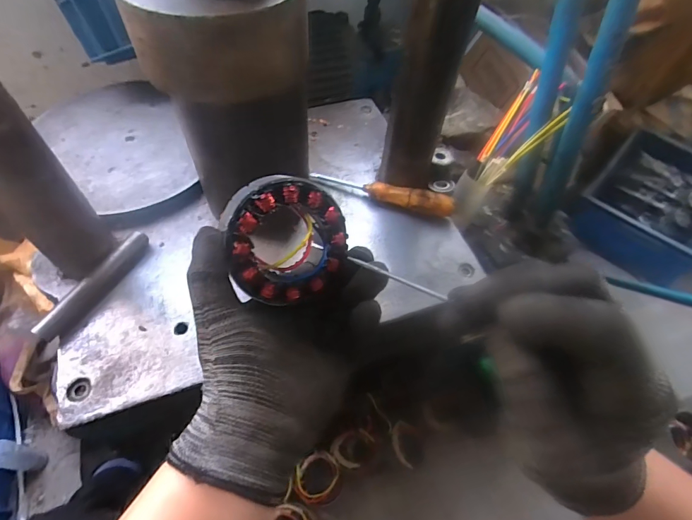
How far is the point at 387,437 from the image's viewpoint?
2.273 ft

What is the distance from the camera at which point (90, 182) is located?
0.480 meters

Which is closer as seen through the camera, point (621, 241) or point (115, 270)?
point (115, 270)

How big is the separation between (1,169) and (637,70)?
1137 mm

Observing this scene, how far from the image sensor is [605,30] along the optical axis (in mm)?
377

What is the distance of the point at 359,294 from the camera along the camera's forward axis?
27.4 centimetres

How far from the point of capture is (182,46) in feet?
0.928

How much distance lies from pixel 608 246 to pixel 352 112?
0.795m

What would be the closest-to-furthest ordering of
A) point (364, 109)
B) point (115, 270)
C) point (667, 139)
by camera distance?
point (115, 270), point (364, 109), point (667, 139)

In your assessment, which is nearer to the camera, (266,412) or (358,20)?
(266,412)

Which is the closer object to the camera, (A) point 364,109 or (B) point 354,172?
(B) point 354,172

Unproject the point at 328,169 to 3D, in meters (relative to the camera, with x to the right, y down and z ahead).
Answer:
(-0.024, -0.125, 0.547)

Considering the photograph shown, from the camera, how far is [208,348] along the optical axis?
0.232m

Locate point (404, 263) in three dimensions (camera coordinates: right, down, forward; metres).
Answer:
(0.071, 0.005, 0.472)

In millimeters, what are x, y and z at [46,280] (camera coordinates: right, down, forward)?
(-321, 22, 422)

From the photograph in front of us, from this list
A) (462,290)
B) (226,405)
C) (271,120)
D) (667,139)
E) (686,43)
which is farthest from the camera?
(667,139)

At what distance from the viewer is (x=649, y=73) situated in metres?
0.860

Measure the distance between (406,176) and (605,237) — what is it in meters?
0.772

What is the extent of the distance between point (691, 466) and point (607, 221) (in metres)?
0.548

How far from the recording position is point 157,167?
0.497 metres

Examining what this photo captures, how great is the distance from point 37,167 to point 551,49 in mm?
527

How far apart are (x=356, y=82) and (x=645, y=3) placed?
0.578 metres

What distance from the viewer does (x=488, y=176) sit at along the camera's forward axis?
551mm
